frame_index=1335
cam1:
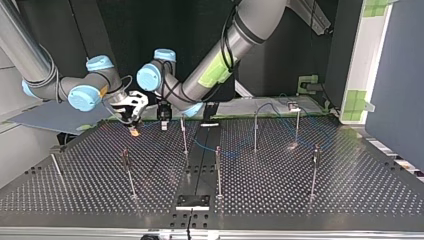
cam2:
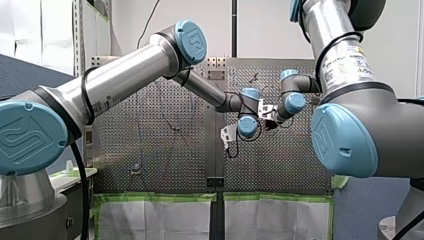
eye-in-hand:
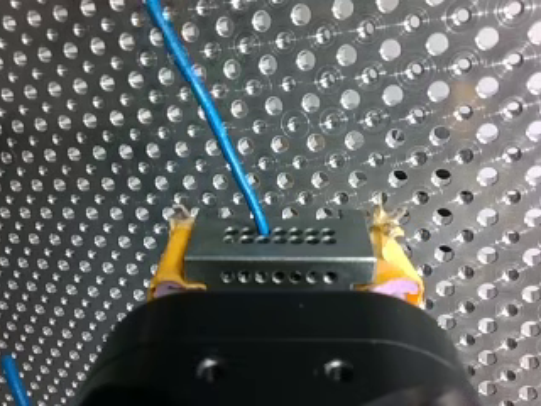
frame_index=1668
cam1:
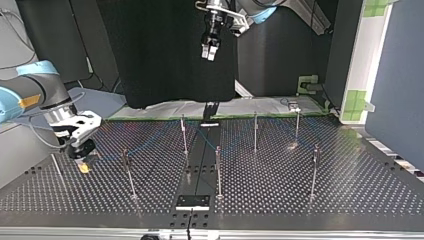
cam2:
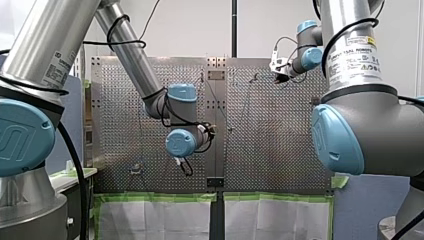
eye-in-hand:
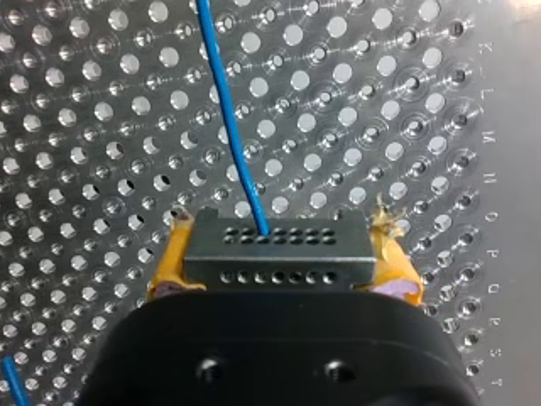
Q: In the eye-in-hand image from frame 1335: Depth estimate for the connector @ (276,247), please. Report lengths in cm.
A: 11.6 centimetres
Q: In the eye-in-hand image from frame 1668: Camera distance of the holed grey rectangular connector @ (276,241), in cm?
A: 11.4 centimetres
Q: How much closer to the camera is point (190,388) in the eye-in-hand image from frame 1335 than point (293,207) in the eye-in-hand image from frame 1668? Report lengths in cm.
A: 19.1 centimetres
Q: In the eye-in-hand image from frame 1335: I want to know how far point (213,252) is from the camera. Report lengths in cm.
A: 11.6 centimetres
